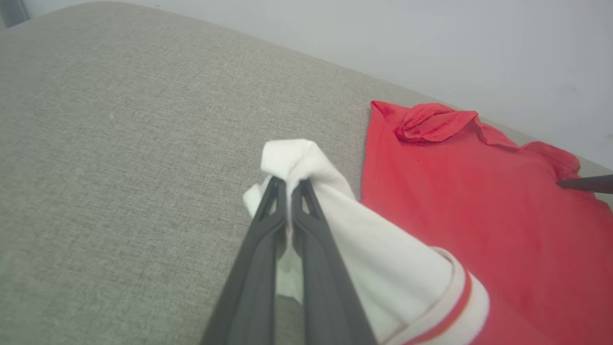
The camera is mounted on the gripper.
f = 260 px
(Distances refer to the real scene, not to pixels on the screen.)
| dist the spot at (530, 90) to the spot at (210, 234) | 711 millimeters. |
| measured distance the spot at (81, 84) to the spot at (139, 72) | 48 millimeters. |
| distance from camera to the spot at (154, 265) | 137 millimeters. |
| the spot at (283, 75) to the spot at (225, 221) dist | 206 millimeters. |
